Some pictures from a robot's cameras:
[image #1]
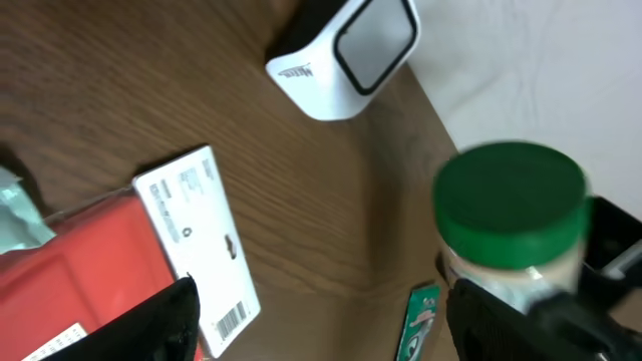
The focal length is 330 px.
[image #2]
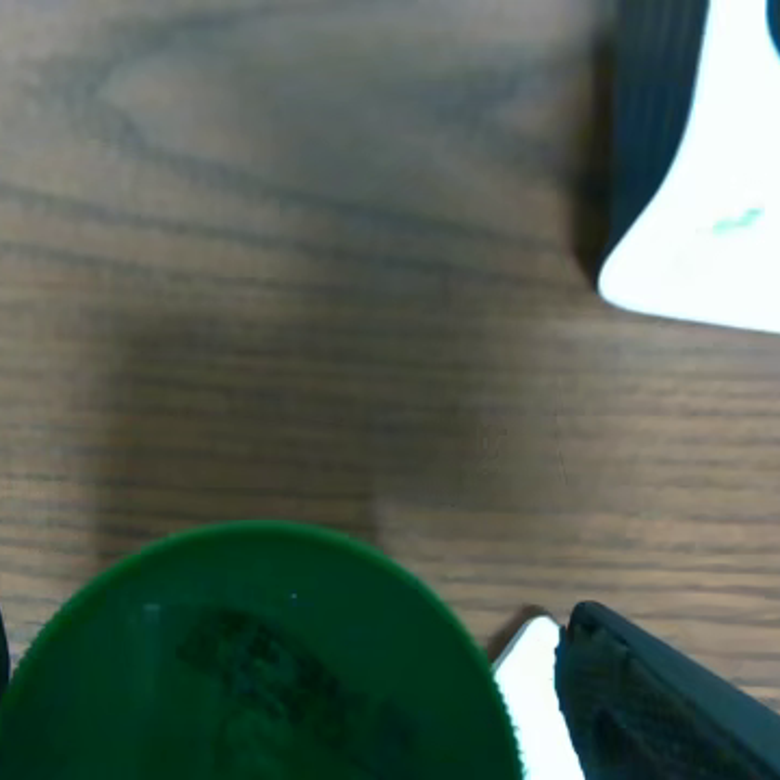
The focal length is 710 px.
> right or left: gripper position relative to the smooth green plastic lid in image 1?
left
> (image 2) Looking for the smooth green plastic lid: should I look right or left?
left
